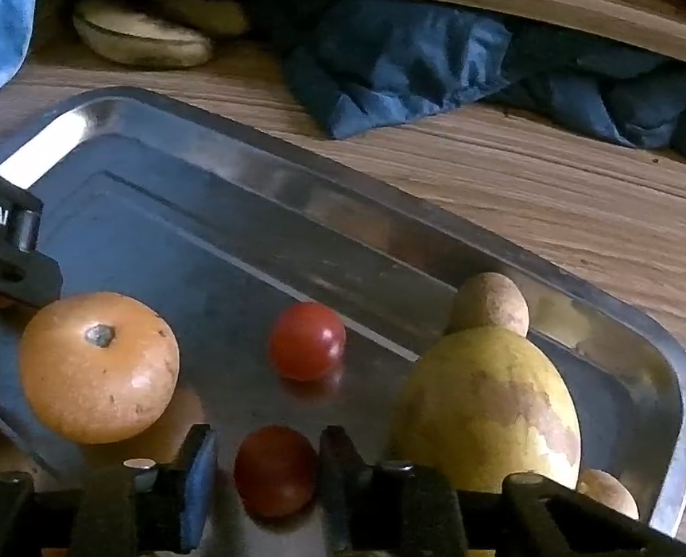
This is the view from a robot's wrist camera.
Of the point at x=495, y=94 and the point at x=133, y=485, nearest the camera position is the point at x=133, y=485.
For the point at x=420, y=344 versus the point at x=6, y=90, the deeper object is the point at x=6, y=90.
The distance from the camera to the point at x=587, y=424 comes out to 18cm.
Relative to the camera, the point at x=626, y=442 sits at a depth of 18cm.
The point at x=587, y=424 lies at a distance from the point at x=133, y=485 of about 15cm.
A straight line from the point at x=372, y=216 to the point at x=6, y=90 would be 23cm long.
